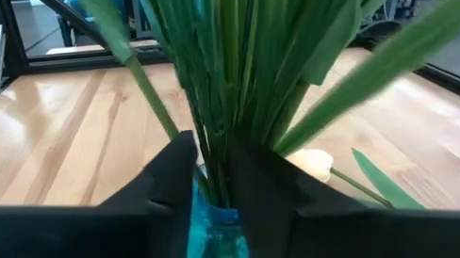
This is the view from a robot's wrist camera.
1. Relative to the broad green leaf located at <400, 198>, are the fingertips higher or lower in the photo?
higher
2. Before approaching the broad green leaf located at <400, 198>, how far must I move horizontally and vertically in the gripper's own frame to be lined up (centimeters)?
right by 17.2 centimeters / down by 12.0 centimeters
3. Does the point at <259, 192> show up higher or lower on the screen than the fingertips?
lower
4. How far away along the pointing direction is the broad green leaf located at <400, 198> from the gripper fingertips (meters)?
0.113 meters
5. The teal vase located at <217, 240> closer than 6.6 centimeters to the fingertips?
yes
